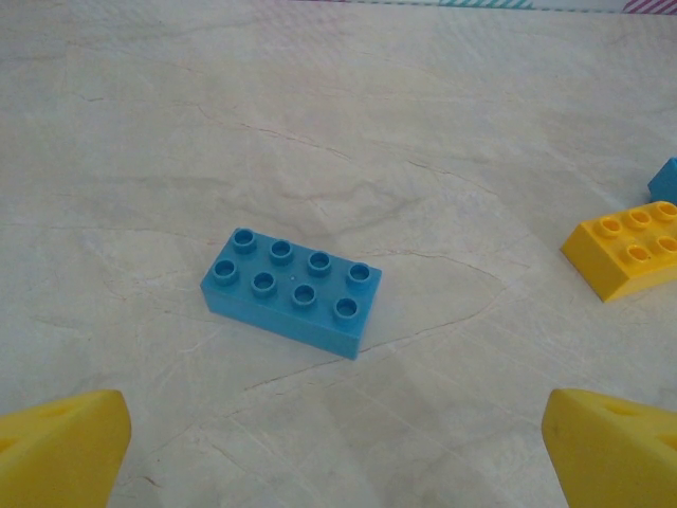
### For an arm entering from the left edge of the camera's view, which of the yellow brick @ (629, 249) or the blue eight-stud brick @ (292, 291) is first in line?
The blue eight-stud brick.

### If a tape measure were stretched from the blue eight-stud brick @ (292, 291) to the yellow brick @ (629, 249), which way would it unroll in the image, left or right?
Right.

